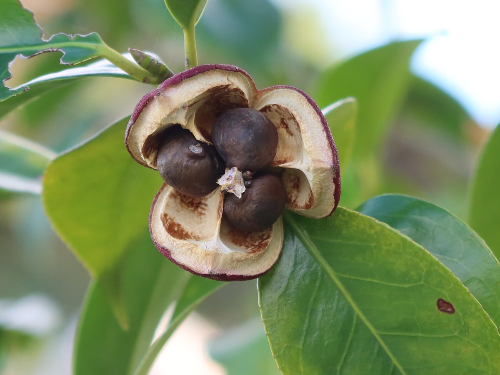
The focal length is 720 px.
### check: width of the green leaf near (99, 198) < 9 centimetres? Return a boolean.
true

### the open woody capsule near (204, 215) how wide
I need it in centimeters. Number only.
4.4

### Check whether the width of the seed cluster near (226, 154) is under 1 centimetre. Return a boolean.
false

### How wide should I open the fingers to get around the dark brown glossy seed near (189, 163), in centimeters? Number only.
1.5

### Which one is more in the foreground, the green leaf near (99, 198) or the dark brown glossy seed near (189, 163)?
dark brown glossy seed

